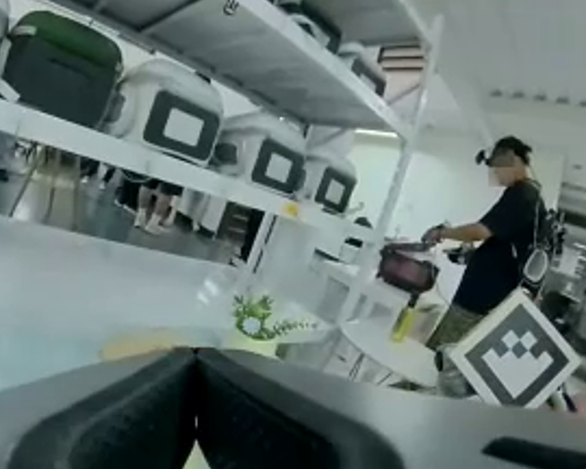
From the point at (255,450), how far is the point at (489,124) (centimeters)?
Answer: 477.5 cm
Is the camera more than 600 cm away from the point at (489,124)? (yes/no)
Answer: no
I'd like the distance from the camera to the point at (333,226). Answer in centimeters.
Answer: 111.9 cm
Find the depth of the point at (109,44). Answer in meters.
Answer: 0.623 m
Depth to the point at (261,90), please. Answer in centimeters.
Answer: 133.6 cm
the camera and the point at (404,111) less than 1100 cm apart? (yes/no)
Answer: yes
